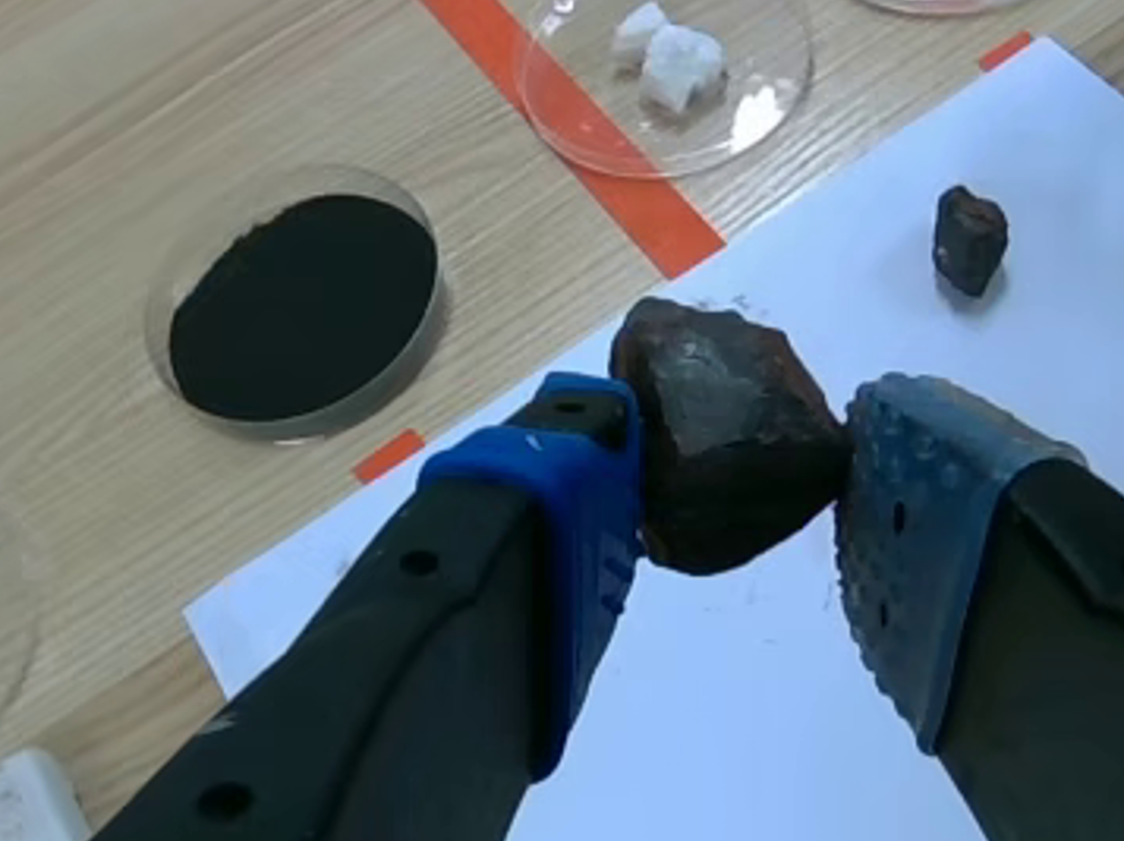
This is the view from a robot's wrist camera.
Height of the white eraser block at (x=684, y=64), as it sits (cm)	1.6
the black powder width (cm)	8.5
